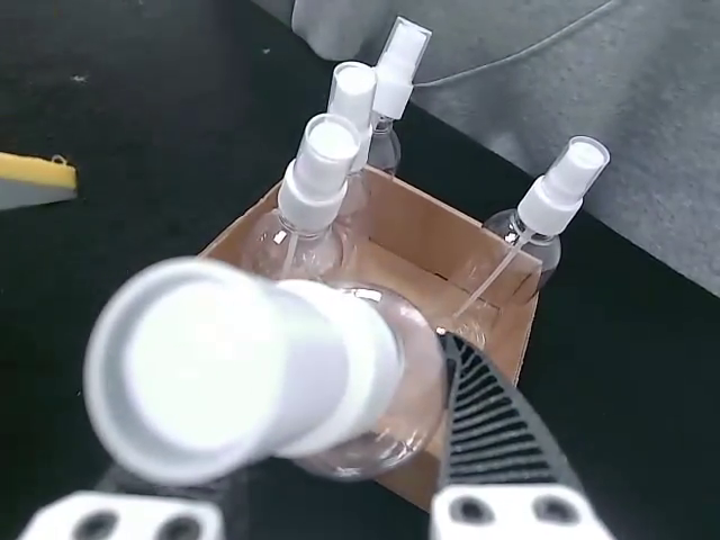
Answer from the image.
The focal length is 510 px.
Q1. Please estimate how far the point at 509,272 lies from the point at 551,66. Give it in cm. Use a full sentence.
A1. The real-world distance between the point at 509,272 and the point at 551,66 is approximately 22.5cm.

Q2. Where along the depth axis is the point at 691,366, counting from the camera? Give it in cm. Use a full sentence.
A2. The point at 691,366 sits 34.0cm from the camera.

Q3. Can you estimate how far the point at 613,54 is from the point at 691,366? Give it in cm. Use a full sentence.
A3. The distance of the point at 691,366 from the point at 613,54 is about 22.9cm.

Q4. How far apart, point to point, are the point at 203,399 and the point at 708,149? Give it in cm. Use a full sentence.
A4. A string stretched from the point at 203,399 to the point at 708,149 would measure 44.0cm.

